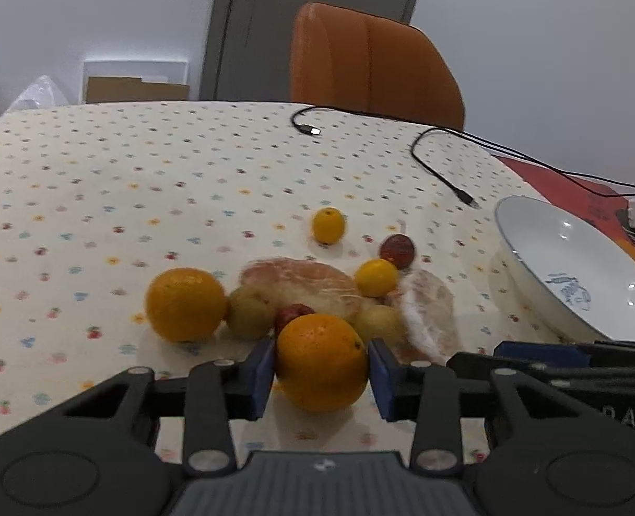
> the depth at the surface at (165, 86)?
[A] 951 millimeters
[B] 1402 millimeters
[B]
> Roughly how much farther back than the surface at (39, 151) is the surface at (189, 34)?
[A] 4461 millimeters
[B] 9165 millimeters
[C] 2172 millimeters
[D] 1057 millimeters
[D]
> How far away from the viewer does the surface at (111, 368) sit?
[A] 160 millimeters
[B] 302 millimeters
[A]
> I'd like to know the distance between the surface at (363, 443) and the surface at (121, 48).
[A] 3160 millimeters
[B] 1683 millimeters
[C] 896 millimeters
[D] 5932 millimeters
[B]
